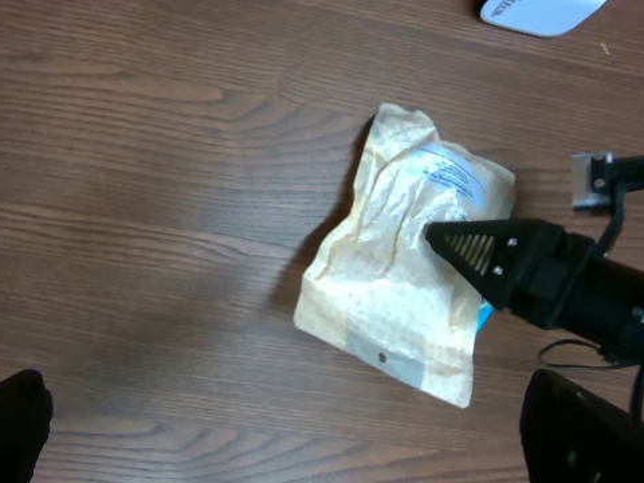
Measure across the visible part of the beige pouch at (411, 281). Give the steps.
Real size ≈ 20.1 cm
Opposite edges: (374, 365), (470, 153)
Size in pixels = √((470 - 374)² + (365 - 153)²) = 233 px
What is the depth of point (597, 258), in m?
0.283
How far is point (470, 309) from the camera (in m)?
0.347
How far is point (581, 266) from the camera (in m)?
0.274
